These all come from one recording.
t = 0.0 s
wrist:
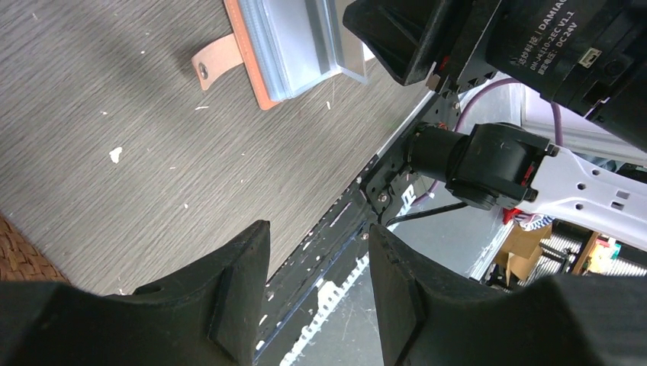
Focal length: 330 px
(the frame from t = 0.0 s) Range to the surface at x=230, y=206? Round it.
Estimated at 0.28 meters.

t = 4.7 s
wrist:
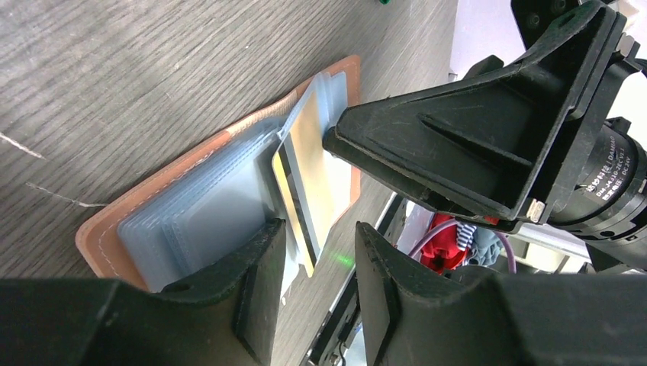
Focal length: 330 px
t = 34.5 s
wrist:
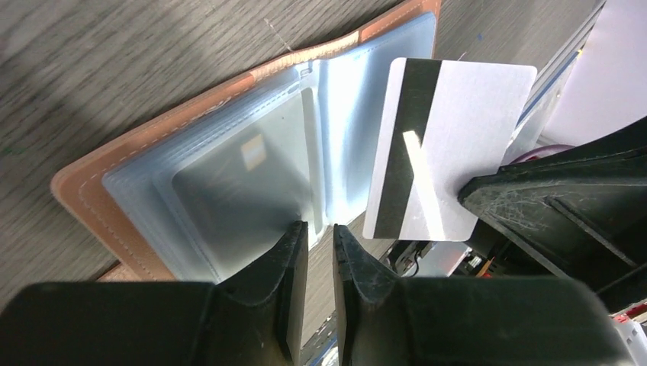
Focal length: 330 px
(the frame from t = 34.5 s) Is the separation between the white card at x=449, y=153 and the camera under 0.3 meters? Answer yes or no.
Yes.

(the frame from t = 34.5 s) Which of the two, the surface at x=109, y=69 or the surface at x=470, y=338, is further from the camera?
the surface at x=109, y=69

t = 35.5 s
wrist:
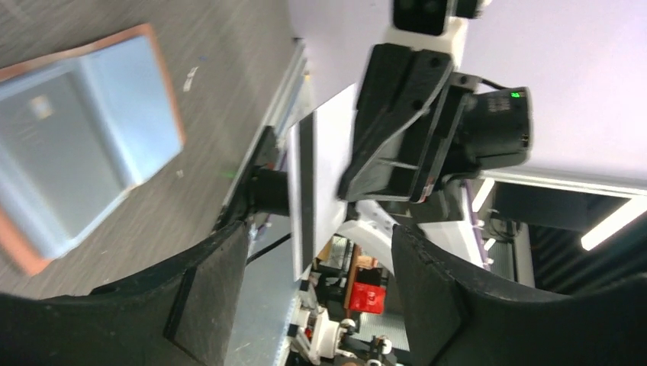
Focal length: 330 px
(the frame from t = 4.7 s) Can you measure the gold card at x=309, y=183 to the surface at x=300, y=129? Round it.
Just about 0.03 meters.

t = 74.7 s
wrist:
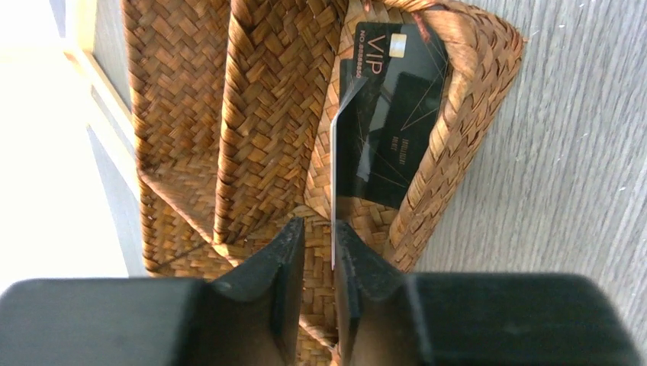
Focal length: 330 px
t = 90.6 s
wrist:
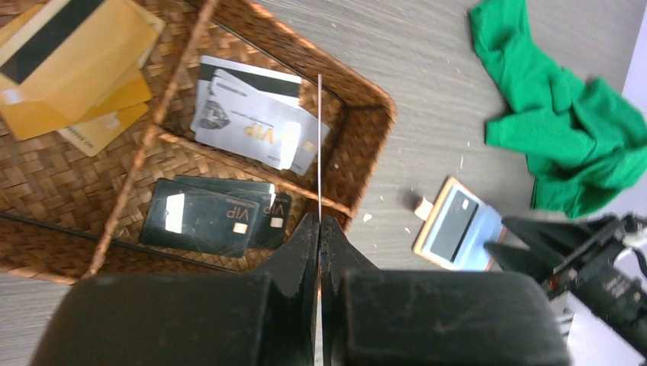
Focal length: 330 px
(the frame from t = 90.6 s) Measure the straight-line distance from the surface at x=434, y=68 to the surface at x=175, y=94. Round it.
I'd say 0.27 meters.

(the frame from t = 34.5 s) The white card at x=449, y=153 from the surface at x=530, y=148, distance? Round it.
It's about 0.55 meters.

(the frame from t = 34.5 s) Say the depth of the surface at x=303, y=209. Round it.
The camera is 0.14 meters from the surface at x=303, y=209.

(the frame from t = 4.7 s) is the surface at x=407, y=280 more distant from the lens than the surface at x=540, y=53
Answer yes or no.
No.

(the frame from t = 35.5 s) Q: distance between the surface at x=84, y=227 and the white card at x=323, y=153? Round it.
0.17 meters or so.

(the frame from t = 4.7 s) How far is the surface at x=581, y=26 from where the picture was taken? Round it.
Roughly 0.13 meters from the viewpoint.

